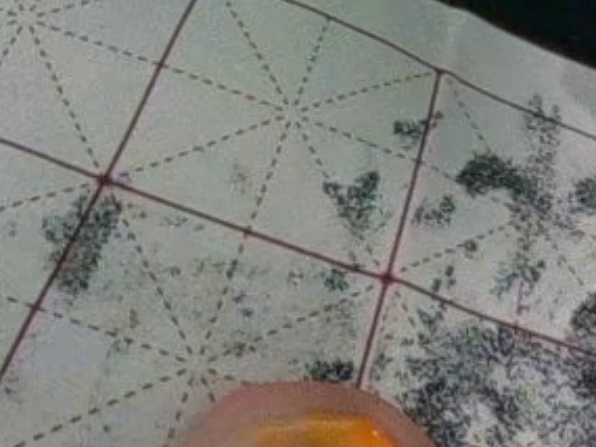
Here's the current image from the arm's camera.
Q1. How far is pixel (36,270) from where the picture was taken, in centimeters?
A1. Approximately 26 cm.

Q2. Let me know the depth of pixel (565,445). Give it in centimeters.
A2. Roughly 26 cm from the viewpoint.

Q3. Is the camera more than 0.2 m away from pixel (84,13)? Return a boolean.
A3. true

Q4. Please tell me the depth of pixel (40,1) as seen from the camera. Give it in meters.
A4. About 0.31 m from the camera.

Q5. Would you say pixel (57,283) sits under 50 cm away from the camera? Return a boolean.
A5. true

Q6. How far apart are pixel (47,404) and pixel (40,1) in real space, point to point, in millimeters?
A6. Around 151 mm.

